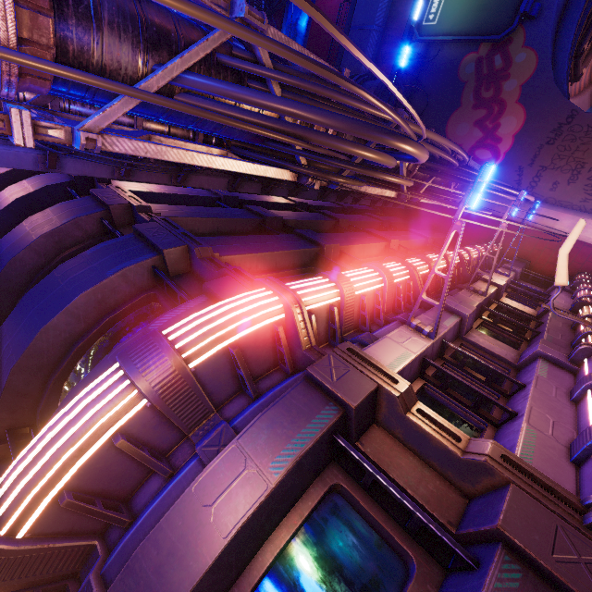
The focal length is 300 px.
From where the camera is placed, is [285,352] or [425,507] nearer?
[425,507]

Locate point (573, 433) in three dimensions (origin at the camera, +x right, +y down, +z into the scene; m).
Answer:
(4.11, 2.03, 4.38)

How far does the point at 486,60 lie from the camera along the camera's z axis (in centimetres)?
1669

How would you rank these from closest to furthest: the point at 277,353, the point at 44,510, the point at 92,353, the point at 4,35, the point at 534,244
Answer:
the point at 4,35 < the point at 44,510 < the point at 277,353 < the point at 92,353 < the point at 534,244

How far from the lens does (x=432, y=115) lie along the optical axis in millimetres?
18938

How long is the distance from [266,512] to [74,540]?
7.75ft

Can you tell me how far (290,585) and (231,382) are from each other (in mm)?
2231

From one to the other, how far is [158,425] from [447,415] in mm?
4569

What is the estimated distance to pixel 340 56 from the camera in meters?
24.4

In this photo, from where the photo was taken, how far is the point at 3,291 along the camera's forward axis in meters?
6.83

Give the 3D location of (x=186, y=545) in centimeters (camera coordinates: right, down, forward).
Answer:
(-102, 233, 277)

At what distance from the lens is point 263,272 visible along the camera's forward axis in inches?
324

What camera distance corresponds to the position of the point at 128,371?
338 cm

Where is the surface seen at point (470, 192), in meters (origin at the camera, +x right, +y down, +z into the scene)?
(2.97, -1.76, 5.04)

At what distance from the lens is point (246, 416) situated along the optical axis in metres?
3.84

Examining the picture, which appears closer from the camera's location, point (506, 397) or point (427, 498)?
point (427, 498)

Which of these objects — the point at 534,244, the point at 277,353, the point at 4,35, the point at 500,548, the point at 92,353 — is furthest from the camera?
the point at 534,244

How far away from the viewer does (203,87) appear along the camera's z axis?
3822 mm

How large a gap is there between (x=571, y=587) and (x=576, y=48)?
2789cm

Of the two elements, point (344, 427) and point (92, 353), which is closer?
point (344, 427)

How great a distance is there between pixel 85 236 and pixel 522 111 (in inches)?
838

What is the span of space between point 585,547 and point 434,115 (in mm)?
22269

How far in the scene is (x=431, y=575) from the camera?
2752 mm
